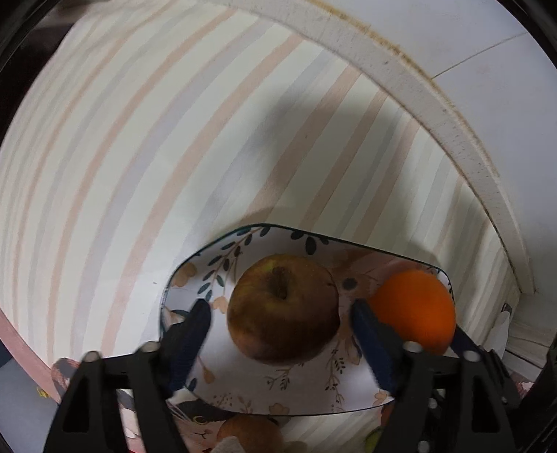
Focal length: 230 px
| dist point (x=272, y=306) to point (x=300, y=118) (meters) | 0.14 |
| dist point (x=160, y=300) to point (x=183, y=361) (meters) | 0.09 |
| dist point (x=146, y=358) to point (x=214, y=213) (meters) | 0.11 |
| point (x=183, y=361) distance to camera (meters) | 0.07 |
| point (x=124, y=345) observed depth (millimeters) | 143 |
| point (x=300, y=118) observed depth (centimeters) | 16 |
